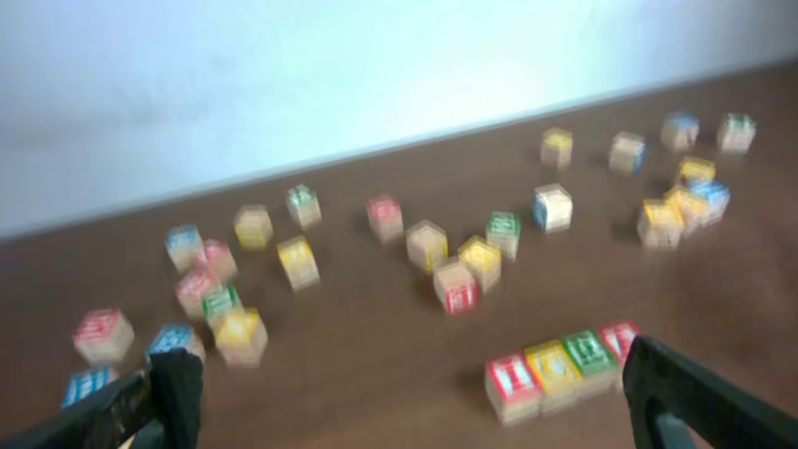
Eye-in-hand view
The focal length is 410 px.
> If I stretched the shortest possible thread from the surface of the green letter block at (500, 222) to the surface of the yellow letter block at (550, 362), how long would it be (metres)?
0.113
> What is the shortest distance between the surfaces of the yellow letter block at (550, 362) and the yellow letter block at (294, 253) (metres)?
0.222
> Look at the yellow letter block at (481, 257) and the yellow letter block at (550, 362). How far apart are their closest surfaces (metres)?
0.074
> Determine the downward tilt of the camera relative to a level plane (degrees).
38
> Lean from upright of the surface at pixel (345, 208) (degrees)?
90
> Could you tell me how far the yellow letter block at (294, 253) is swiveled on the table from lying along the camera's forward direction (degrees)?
21
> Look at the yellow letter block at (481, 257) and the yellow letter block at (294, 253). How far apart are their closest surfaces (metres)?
0.150
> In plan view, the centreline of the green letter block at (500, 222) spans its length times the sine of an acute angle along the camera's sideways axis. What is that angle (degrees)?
16
